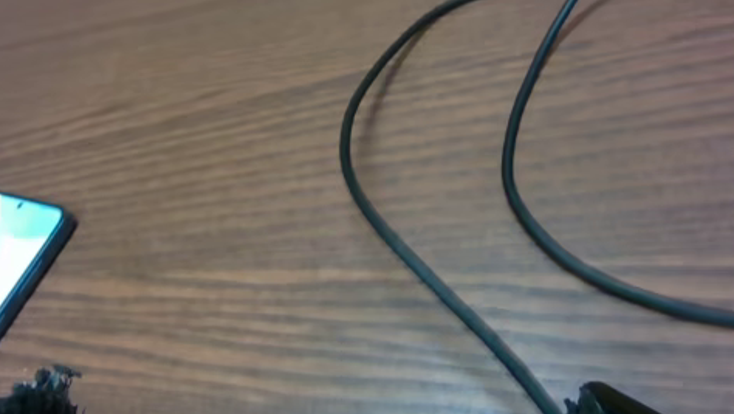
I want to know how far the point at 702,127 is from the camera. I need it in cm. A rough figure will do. The point at 702,127 sits about 21 cm away.
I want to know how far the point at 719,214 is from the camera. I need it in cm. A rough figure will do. The point at 719,214 sits about 19 cm away.
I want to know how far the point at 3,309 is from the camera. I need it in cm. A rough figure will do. The point at 3,309 sits about 22 cm away.
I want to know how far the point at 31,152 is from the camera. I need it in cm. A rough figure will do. The point at 31,152 sits about 30 cm away.
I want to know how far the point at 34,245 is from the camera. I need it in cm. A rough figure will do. The point at 34,245 sits about 24 cm away.
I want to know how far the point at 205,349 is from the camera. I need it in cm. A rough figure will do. The point at 205,349 sits about 20 cm away.
